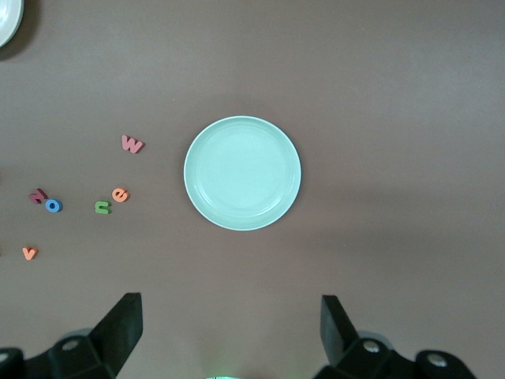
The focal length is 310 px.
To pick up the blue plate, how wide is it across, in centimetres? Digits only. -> 19.8
